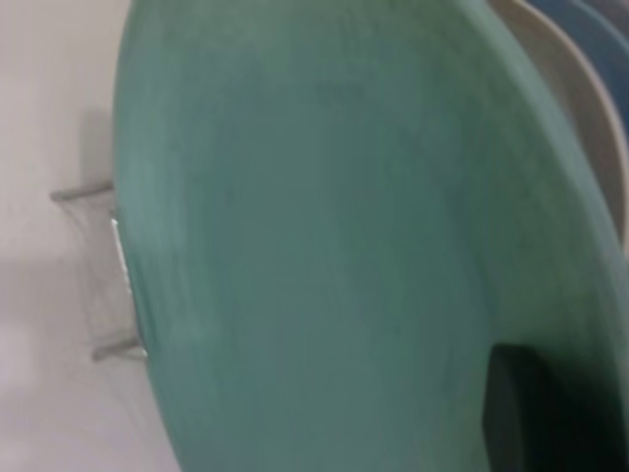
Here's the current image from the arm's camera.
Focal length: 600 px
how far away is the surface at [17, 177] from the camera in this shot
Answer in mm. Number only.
324
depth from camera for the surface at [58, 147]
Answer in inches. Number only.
13.2
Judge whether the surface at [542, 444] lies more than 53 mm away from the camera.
Yes.
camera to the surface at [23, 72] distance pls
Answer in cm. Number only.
32.9
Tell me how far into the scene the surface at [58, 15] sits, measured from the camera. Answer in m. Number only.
0.339
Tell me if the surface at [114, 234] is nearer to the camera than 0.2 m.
No.
